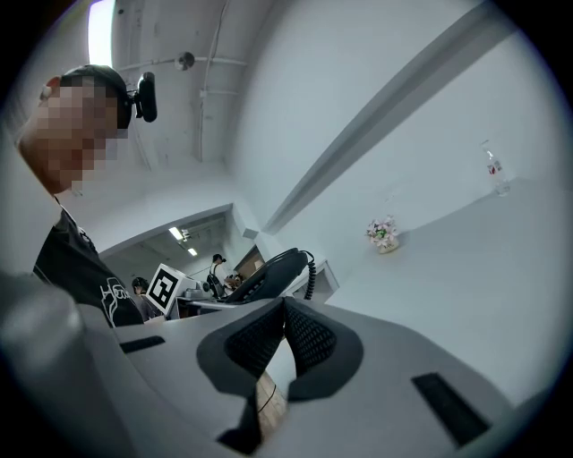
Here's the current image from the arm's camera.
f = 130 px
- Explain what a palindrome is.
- A palindrome is a word or phrase that reads the same forwards and backwards.
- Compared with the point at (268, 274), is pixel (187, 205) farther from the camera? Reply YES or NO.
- YES
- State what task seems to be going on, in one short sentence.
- The gripper seems to be held near a table with flowers and a bottle, but the exact task isn't clear.
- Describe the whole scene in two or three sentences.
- A wide fisheye view looks past a grey gripper with dark, textured fingers into a white room with pipes and a bright light overhead. A person in a dark top with a device strapped to their head stands on the left, near a white block with a black-and-white square marker. On the right, a small bunch of pink and white flowers and a clear bottle sit on a pale surface, and other people are visible in the background.
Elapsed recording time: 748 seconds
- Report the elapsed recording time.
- 748 seconds
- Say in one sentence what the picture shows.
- The picture shows a gripper's-eye view of a white indoor space with a person wearing head-mounted gear on the left and flowers and a clear bottle on the right.
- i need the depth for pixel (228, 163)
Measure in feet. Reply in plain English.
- The range from the camera to pixel (228, 163) is 6.4 feet.
